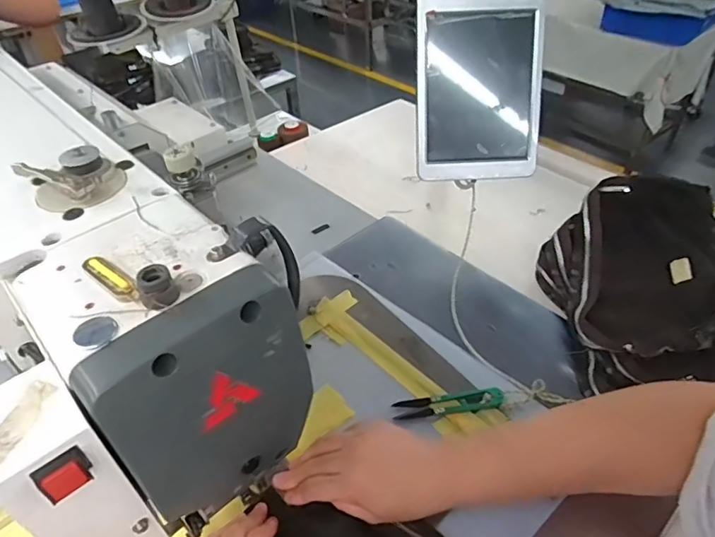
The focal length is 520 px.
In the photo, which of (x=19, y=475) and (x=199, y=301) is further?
(x=199, y=301)

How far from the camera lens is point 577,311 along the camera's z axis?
1.818ft

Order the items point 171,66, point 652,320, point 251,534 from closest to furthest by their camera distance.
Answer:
point 251,534, point 652,320, point 171,66

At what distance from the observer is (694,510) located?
0.356 meters

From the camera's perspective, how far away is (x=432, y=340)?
0.560m

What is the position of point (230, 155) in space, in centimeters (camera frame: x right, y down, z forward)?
(-18.4, -16.3, 74.6)

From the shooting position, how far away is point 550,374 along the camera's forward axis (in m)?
0.531

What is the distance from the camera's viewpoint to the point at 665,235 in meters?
0.589

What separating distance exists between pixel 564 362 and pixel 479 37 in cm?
39.6

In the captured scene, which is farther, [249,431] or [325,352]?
[325,352]

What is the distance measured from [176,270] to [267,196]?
1.659 ft

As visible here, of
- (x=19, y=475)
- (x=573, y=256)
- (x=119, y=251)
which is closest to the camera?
(x=19, y=475)

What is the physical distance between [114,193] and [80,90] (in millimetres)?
625

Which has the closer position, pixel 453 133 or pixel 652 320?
pixel 652 320

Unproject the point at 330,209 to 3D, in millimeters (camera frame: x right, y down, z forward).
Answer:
(-40, -86, 753)

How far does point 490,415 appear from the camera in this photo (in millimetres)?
488

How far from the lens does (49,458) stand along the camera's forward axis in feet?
0.715

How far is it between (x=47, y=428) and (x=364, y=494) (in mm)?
242

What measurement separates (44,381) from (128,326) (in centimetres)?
4.4

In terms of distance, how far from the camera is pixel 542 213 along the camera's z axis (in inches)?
29.39

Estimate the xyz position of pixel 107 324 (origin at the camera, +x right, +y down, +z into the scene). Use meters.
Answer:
(-0.121, 0.027, 0.249)

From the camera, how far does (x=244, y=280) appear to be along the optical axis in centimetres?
27.2

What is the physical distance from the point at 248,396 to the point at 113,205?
0.151m
